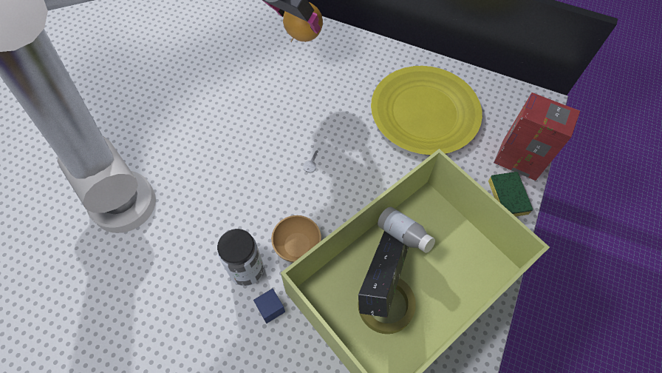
Checking: how far is the box at (536,136) from my camera right now? (in mm)
Answer:
897
Estimate the distance that separates the bottle at (405,229) and the bowl at (295,237). (in mm)
Answer:
226
how far away is the spot at (229,277) from the key at (310,163)
(in mm)
Answer:
292
how far away is the bowl at (295,237) from the camera in this shot
(in mm)
Answer:
929
Let me know the depth of the bottle at (405,229). (in mm)
Answer:
837
Is the key at (310,163) less than 2000 mm out from the lens? Write 1 for yes and 0 for no.
Answer:
1
Estimate the distance between the camera and the spot at (617,370). (in mm)
Answer:
1400
